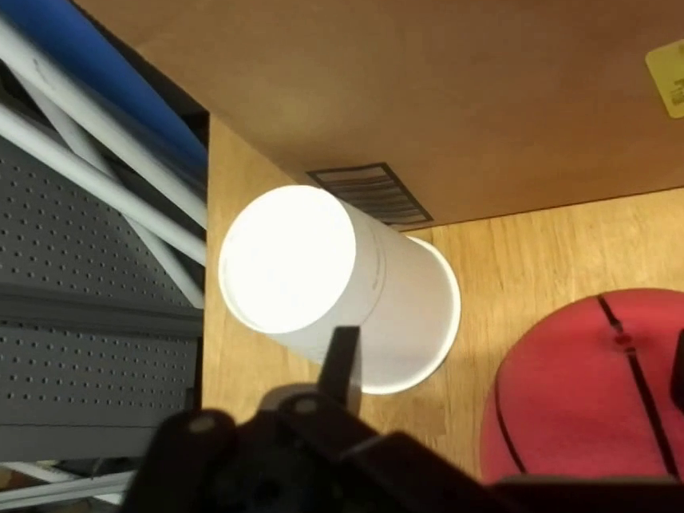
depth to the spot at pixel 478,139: 0.22 m.
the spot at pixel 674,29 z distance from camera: 0.16 m.
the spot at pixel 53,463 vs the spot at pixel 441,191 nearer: The spot at pixel 441,191.
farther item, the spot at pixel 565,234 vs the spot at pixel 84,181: The spot at pixel 84,181.
